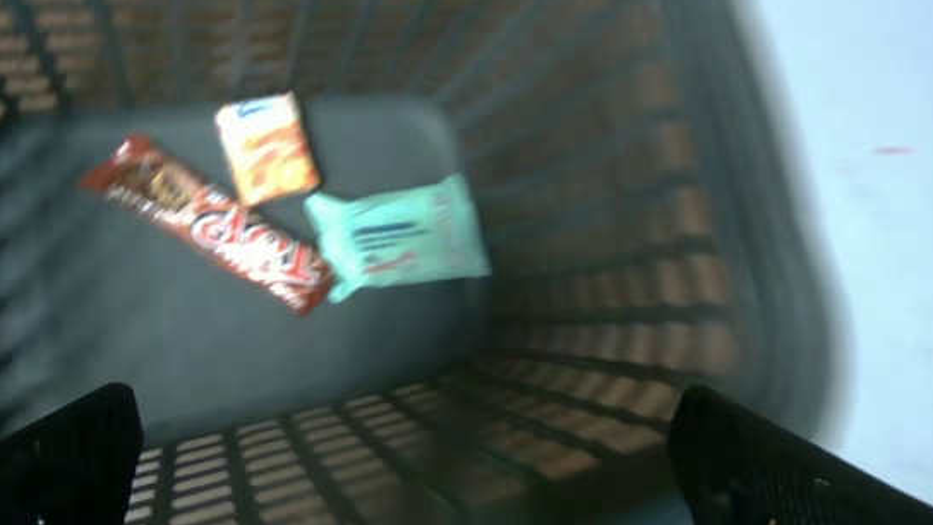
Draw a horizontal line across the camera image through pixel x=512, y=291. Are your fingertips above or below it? Below
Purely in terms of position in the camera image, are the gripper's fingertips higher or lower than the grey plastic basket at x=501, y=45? Lower
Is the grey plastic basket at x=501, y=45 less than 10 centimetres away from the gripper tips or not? No
